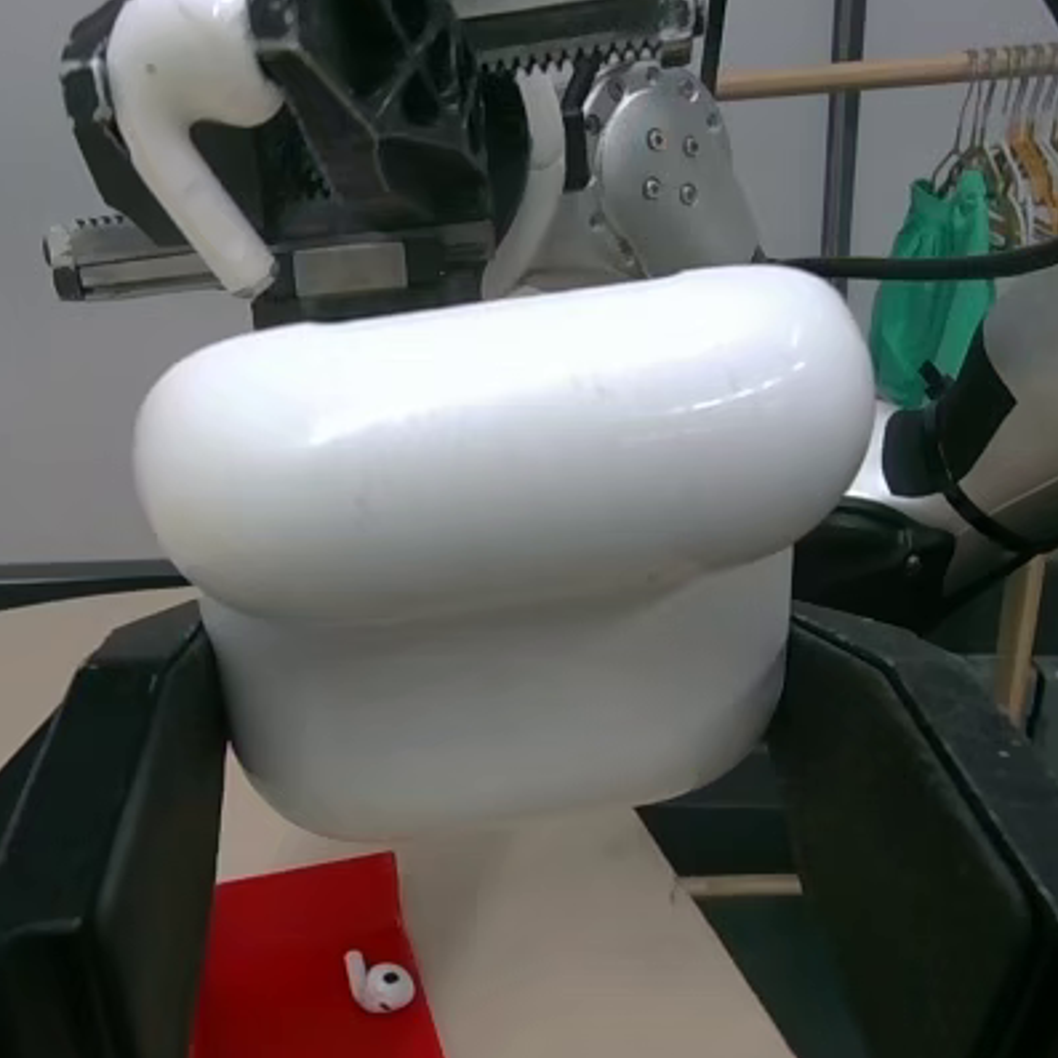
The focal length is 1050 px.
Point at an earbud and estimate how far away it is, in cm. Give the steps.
Pixel: (382, 987)
Edges: (346, 975), (411, 998)
Size in the image = √((411 − 346)² + (998 − 975)²) = 69 px
Actual size ≈ 2.2 cm
Distance from the camera = focal length × actual size / size in the image = 1050 × 2.2 / 69 = 33.5 cm
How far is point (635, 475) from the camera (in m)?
0.07
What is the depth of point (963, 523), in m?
0.33
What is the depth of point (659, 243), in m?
0.28
